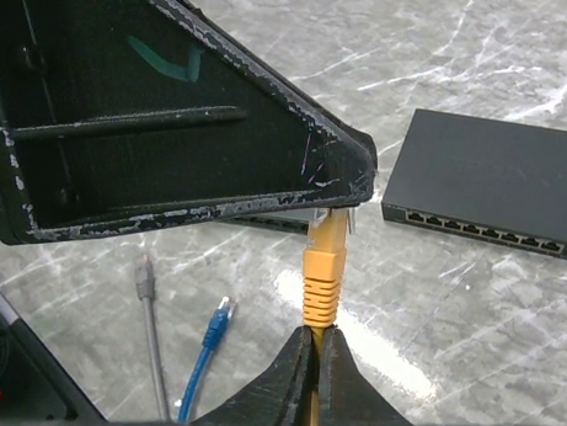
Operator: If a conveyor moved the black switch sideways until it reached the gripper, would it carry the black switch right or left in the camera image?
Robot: left
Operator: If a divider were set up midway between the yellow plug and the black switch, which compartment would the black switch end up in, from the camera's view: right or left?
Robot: right
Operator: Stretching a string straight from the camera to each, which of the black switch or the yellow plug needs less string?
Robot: the yellow plug
